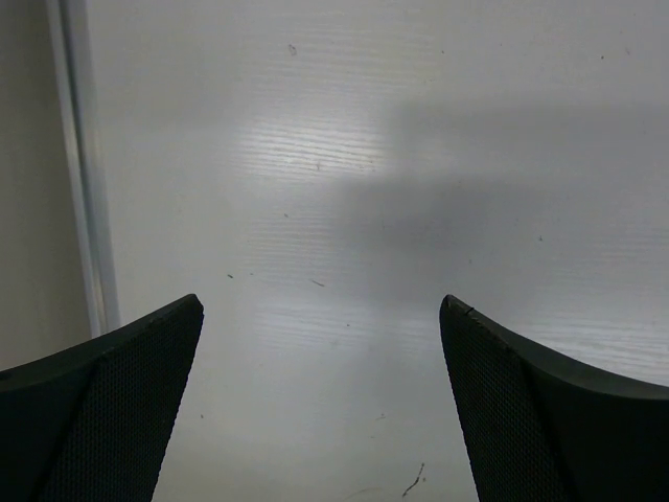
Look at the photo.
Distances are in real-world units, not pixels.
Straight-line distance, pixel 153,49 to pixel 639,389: thirty-four centimetres.
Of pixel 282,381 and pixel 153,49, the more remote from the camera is pixel 282,381.
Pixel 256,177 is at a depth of thirty-one centimetres.
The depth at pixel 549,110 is twenty-seven centimetres.
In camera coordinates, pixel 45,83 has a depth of thirty-three centimetres.
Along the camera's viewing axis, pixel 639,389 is seven centimetres out.
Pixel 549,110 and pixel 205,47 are twenty-four centimetres apart.
